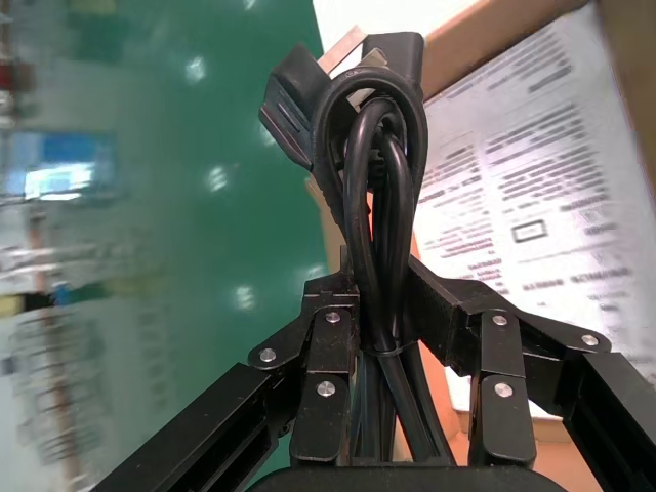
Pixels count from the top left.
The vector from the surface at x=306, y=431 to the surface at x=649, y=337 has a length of 21.1cm.
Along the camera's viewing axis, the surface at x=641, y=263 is 21.6cm out.
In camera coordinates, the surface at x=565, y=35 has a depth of 23.6cm.
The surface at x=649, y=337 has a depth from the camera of 21.5cm.
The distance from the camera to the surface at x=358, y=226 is 13.4cm.
